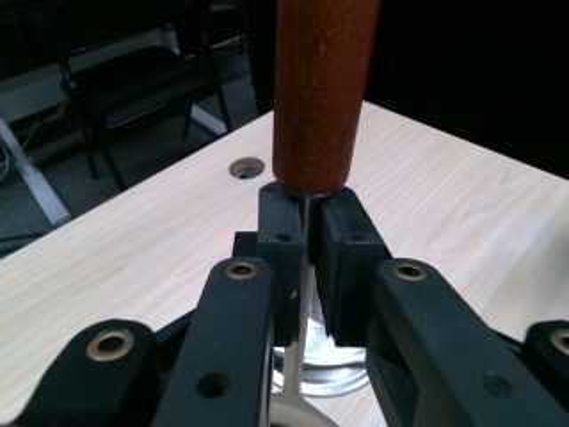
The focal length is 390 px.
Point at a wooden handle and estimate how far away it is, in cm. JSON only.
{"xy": [326, 27], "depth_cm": 7.7}
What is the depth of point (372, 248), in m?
0.08
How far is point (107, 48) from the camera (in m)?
1.42
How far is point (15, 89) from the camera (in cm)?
144.1
